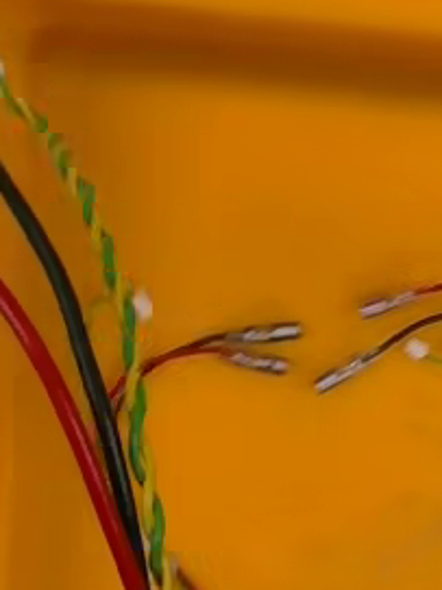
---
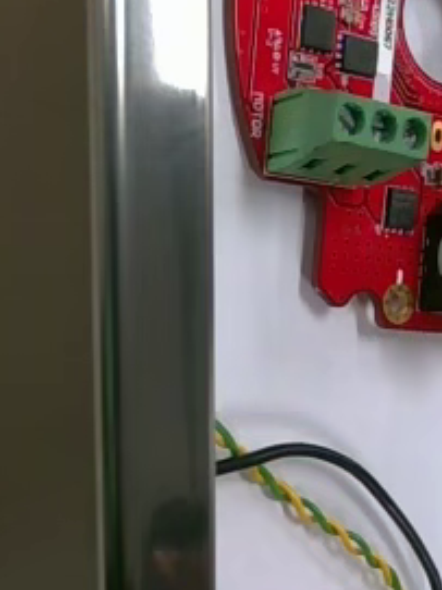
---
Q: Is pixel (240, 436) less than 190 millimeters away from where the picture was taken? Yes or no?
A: Yes
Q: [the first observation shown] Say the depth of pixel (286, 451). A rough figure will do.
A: 276 millimeters
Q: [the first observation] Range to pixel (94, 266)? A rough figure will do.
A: 261 millimeters
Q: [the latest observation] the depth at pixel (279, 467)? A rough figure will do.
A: 156 millimeters
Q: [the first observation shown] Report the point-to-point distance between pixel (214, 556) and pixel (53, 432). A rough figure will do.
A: 68 millimeters
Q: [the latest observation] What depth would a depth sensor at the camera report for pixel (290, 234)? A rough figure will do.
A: 154 millimeters
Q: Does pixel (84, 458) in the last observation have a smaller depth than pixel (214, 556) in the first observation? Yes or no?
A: Yes
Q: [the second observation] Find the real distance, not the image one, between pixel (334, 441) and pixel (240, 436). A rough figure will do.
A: 22 millimeters
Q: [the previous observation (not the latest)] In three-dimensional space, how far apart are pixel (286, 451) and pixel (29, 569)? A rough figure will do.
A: 98 millimeters
